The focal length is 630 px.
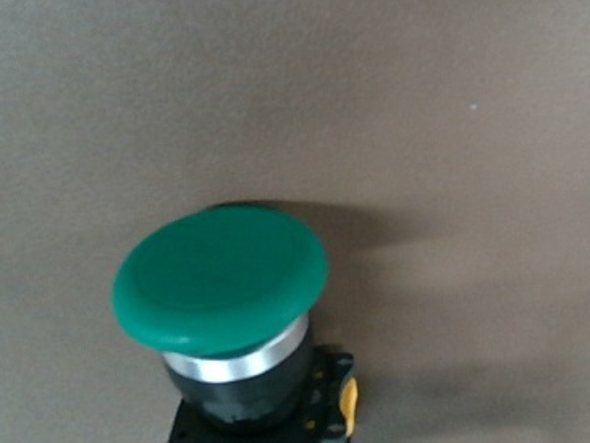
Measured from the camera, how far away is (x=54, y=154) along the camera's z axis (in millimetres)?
131

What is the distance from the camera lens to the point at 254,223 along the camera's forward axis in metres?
0.125

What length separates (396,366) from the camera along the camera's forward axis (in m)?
0.145

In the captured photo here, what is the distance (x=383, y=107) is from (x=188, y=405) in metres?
0.076

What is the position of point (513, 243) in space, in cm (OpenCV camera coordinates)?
(4.4, 0.4, 12.3)

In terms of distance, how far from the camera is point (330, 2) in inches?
4.18

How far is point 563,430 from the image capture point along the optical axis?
147mm

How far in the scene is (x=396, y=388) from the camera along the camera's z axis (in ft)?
0.488

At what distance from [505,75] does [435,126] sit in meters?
0.015

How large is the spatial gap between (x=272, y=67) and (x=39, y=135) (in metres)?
0.050

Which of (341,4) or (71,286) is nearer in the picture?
(341,4)

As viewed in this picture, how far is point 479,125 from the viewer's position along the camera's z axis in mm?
112

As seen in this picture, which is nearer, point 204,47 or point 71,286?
point 204,47

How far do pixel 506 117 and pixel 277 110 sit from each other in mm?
42

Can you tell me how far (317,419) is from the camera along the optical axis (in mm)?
130

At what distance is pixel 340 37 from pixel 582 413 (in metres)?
0.105

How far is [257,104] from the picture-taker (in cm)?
11.8

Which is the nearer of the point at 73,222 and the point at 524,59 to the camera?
the point at 524,59

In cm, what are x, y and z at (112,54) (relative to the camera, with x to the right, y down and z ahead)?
(-3.3, -3.0, 11.8)

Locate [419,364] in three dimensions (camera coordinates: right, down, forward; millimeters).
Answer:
(29, 33, 144)

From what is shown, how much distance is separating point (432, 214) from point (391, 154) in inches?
0.60
